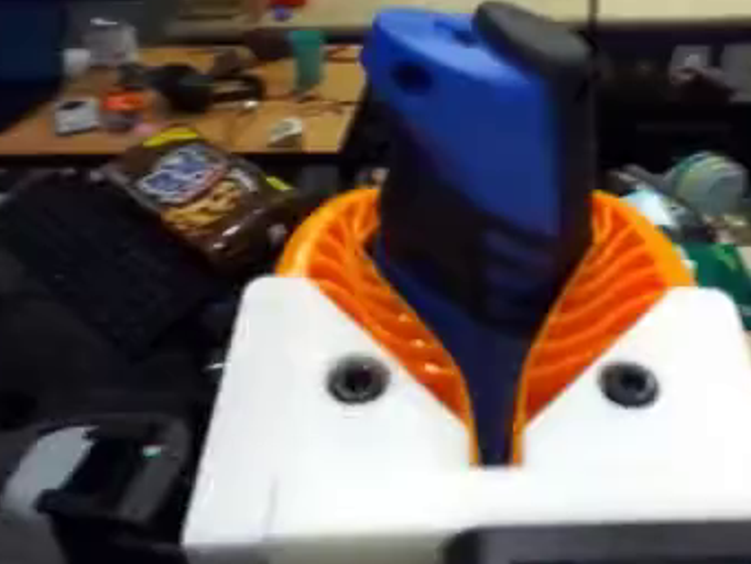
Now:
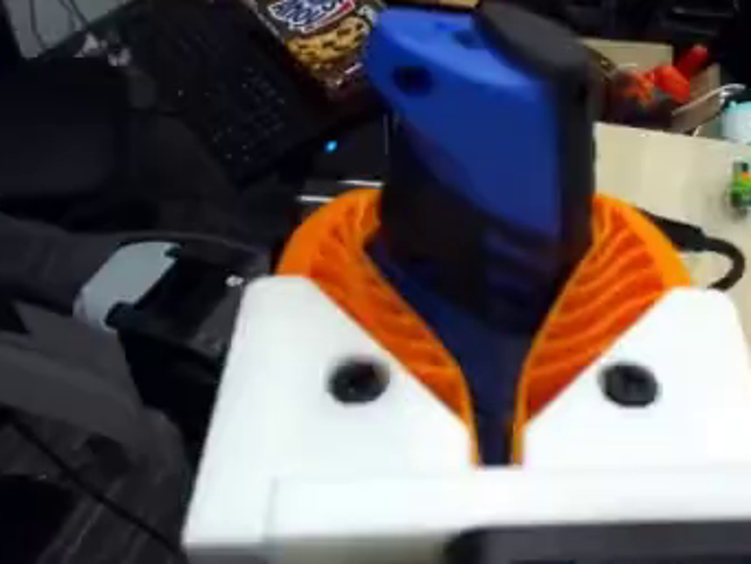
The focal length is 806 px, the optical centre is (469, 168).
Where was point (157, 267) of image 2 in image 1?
[75, 451]
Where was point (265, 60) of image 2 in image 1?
[141, 234]
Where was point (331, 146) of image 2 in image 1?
[216, 307]
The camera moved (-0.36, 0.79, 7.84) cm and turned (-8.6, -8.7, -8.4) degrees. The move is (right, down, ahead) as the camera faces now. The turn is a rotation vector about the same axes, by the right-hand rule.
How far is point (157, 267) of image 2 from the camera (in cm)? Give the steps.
Same point in image 1: (75, 451)
Lens distortion: small
With the camera's turn undone = (75, 451) rotated by (8.6, 8.7, 8.4) degrees = (203, 263)
Shift in x = 203 - 157 = 46 px
Pixels from centre = 203 - 469 = -266 px
Depth = (focal length * move right - pixels from centre * move ahead) / shift = (806 * (-0.36) - (-266) * 7.84) / 46 = (-290.16 - (-2085.44)) / 46 = 1795.28 / 46 = 39.0 cm
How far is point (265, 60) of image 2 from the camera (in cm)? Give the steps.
Same point in image 1: (141, 234)
Lens distortion: small
With the camera's turn undone = (141, 234) rotated by (8.6, 8.7, 8.4) degrees = (278, 75)
Shift in y = 75 - 60 = 15 px
Pixels from centre = 75 - 168 = -93 px
Depth = (focal length * move down - pixels from centre * move ahead) / shift = (806 * 0.79 - (-93) * 7.84) / 15 = (636.74 - (-729.12)) / 15 = 1365.86 / 15 = 91.1 cm
